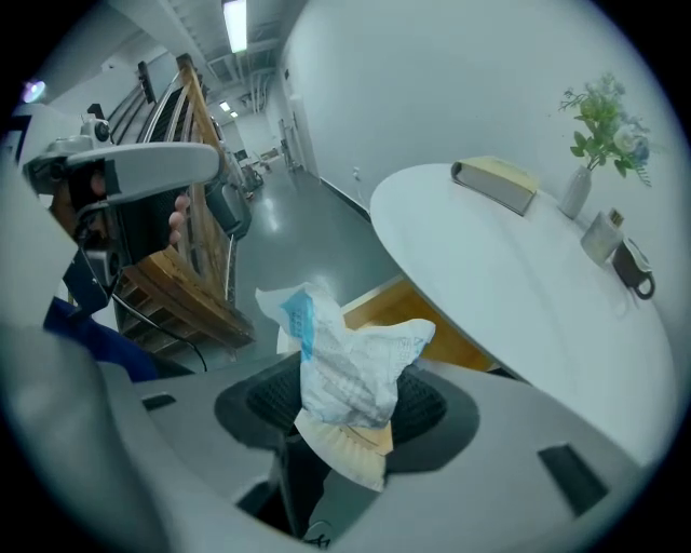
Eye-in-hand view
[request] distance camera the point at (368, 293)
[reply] It's roughly 29.6 centimeters from the lens.
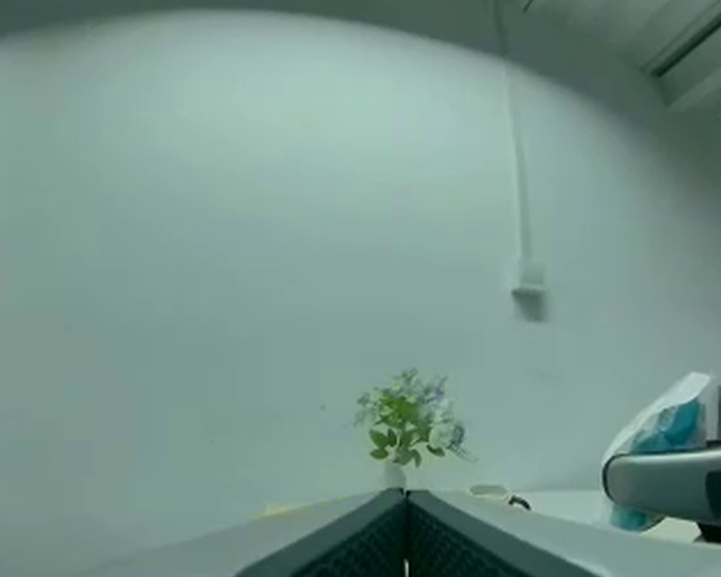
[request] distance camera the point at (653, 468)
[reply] It's roughly 11.7 centimeters from the lens.
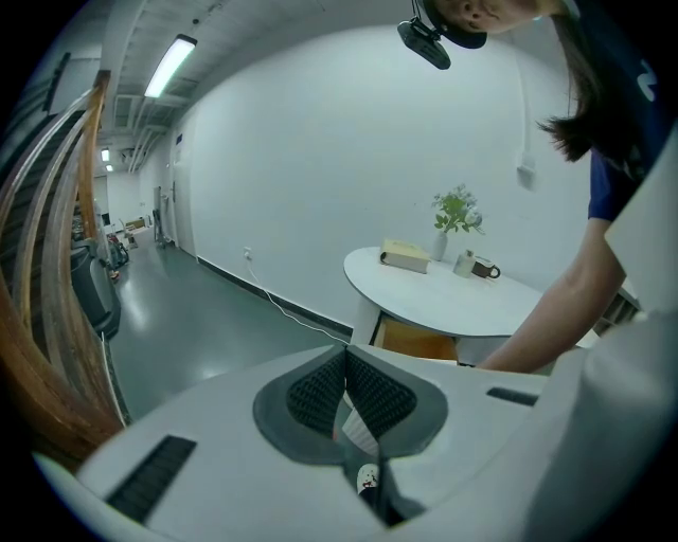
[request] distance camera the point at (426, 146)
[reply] It's roughly 59.5 centimeters from the lens.
